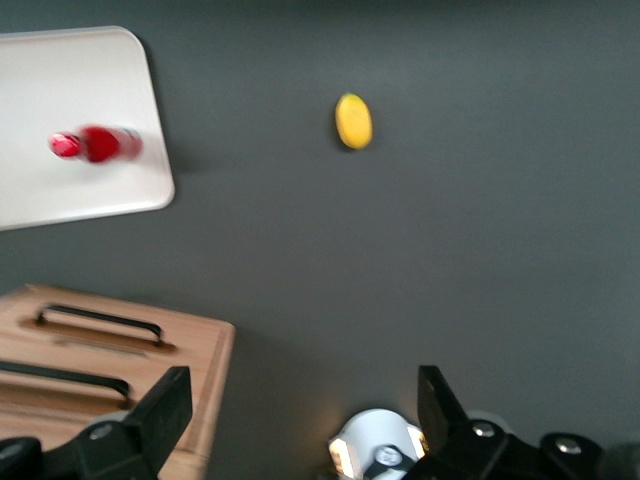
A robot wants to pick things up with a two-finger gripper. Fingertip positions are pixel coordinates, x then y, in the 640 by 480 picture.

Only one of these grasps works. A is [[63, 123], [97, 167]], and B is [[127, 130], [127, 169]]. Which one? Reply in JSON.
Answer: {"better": "A", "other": "misses"}

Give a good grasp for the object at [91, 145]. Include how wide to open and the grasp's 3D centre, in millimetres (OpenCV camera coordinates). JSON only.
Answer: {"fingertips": [[81, 124], [82, 165]], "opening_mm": 48, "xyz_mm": [-292, -115, 460]}

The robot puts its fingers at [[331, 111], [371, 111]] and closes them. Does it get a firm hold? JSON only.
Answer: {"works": true}

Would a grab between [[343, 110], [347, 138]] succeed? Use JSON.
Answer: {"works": false, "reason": "too_narrow"}

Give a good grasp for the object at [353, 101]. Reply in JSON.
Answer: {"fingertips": [[329, 123], [374, 122]]}

